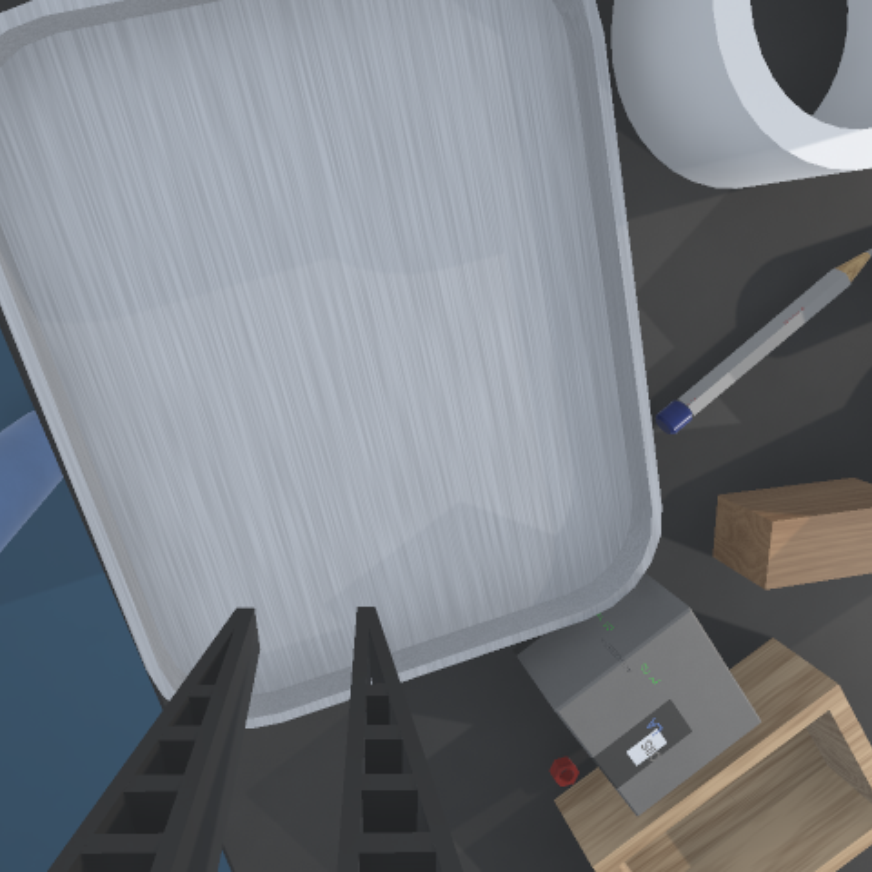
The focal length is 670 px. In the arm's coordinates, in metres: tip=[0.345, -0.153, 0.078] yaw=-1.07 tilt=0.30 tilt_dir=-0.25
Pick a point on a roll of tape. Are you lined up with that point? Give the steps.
Roll of tape: at (742, 115)
Spot straight below the gripper: (284, 494)
Gap right in the image: about 0.125 m
Gap up in the image: about 0.109 m
Image right, in the arm's axes = (cos(yaw), sin(yaw)) = (cos(-1.07), sin(-1.07)) = (0.480, -0.877)
Image up, in the arm's axes = (-sin(yaw), cos(yaw)) = (0.877, 0.480)
Move = gap right * image right + gap up * image up = 0.125 * (0.480, -0.877) + 0.109 * (0.877, 0.480) = (0.156, -0.057) m
Goal = tip + move = (0.345, -0.153) + (0.156, -0.057) = (0.501, -0.210) m
Length of the move = sqrt(0.156^2 + (-0.057)^2) = 0.166 m
Lined up (within 0.02 m)? 0.166 >= 0.02, so no
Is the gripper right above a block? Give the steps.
Block: at (814, 531)
Spot straight below the gripper: (284, 494)
Gap right in the image: about 0.185 m
Gap up in the image: about -0.023 m
Image right, in the arm's axes = (cos(yaw), sin(yaw)) = (cos(-1.07), sin(-1.07)) = (0.480, -0.877)
Image up, in the arm's axes = (-sin(yaw), cos(yaw)) = (0.877, 0.480)
Move = gap right * image right + gap up * image up = 0.185 * (0.480, -0.877) + (-0.023) * (0.877, 0.480) = (0.069, -0.173) m
Goal = tip + move = (0.345, -0.153) + (0.069, -0.173) = (0.414, -0.326) m
Length of the move = sqrt(0.069^2 + (-0.173)^2) = 0.186 m
Lined up (within 0.02 m)? 0.186 >= 0.02, so no
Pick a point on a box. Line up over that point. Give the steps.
Box: at (642, 691)
Spot straight below the gripper: (284, 494)
Gap right in the image: about 0.116 m
Gap up in the image: about -0.070 m
Image right, in the arm's axes = (cos(yaw), sin(yaw)) = (cos(-1.07), sin(-1.07)) = (0.480, -0.877)
Image up, in the arm's axes = (-sin(yaw), cos(yaw)) = (0.877, 0.480)
Move = gap right * image right + gap up * image up = 0.116 * (0.480, -0.877) + (-0.070) * (0.877, 0.480) = (-0.006, -0.135) m
Goal = tip + move = (0.345, -0.153) + (-0.006, -0.135) = (0.339, -0.288) m
Length of the move = sqrt((-0.006)^2 + (-0.135)^2) = 0.135 m
Already lined up (within 0.02 m)? 0.135 >= 0.02, so no
